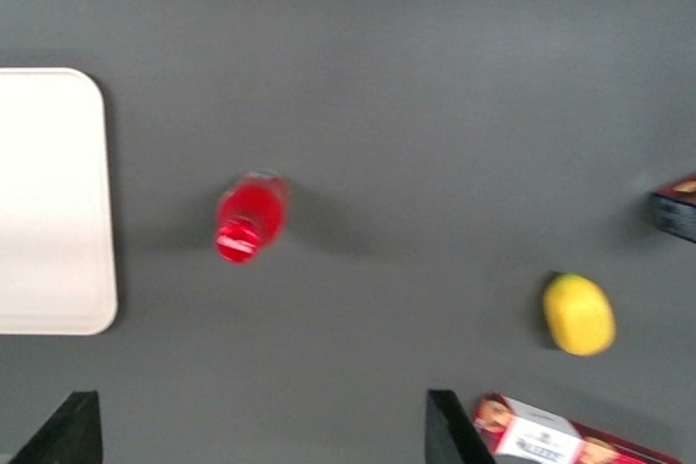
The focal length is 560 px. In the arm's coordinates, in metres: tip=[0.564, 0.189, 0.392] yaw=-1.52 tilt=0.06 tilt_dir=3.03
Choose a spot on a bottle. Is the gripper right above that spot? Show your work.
Bottle: at (251, 209)
Going straight down, the gripper lands at: (286, 195)
Gap right in the picture: about -0.023 m
Gap up in the picture: about 0.008 m, ignoring height (the point only appears below the landing spot because of the viewpoint)
Picture right, in the arm's axes = (cos(yaw), sin(yaw)) = (cos(-1.52), sin(-1.52)) = (0.051, -0.999)
Picture up, in the arm's axes = (-sin(yaw), cos(yaw)) = (0.999, 0.051)
Move = gap right * picture right + gap up * picture up = -0.023 * (0.051, -0.999) + 0.008 * (0.999, 0.051) = (0.007, 0.023) m
New position = tip + move = (0.564, 0.189) + (0.007, 0.023) = (0.571, 0.212) m
Length of the move = sqrt(0.007^2 + 0.023^2) = 0.024 m
Lined up (within 0.02 m)? 0.024 >= 0.02, so no
